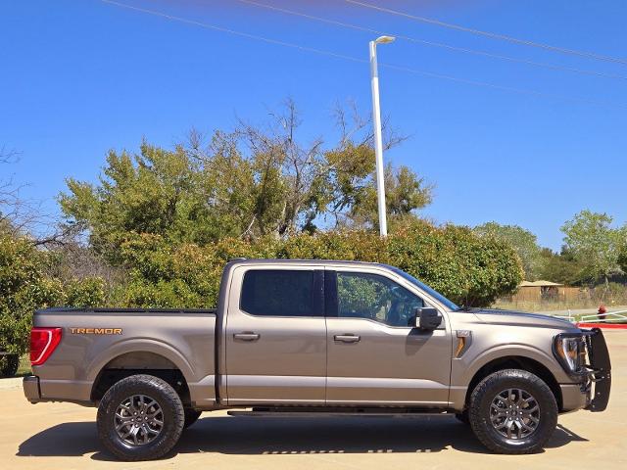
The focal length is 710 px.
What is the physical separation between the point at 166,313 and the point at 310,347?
4.84ft

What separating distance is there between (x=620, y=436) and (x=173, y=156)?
2454 cm

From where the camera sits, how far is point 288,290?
716 cm

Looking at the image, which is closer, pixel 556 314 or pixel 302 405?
pixel 302 405

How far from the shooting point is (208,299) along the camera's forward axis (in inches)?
608

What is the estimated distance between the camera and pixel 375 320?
276 inches

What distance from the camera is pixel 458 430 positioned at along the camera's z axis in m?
8.15

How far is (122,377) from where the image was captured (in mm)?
7121

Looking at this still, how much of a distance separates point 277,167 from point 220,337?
918 inches

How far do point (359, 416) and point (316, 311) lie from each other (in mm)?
1088

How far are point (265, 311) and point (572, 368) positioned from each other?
304 cm

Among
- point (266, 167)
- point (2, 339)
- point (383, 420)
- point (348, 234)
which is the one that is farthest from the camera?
point (266, 167)

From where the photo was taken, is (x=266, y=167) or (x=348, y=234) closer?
(x=348, y=234)

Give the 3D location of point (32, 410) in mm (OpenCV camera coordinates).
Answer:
(-3768, 2361, 9578)

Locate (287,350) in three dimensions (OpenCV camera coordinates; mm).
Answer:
(-250, 1109, 6871)

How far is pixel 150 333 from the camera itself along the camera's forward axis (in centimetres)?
689

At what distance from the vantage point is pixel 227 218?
2841 cm

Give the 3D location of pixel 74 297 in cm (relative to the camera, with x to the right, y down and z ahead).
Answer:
(-428, 112, 1280)

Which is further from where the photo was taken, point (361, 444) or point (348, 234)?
point (348, 234)

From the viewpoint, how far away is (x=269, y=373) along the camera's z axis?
22.5ft

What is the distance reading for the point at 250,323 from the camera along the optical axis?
22.8ft

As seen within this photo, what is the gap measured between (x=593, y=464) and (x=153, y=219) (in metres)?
24.2

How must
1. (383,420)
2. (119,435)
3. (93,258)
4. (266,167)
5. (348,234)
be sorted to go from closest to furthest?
(119,435) < (383,420) < (348,234) < (93,258) < (266,167)
